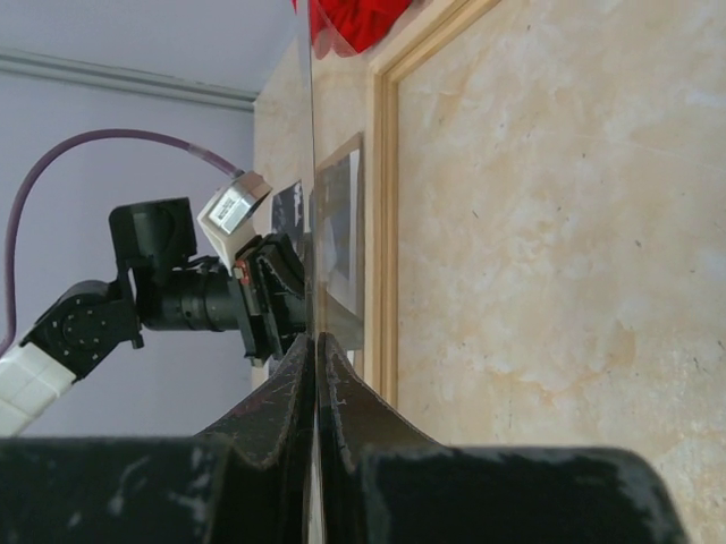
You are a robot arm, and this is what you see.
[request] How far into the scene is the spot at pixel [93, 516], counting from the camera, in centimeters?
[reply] 3
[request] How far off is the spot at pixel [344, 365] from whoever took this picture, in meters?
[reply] 0.11
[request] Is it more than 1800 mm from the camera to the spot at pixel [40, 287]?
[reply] no
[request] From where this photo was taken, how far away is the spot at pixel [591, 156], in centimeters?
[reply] 25
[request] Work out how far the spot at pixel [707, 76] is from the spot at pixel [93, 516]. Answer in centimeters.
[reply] 25
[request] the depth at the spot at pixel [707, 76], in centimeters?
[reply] 20
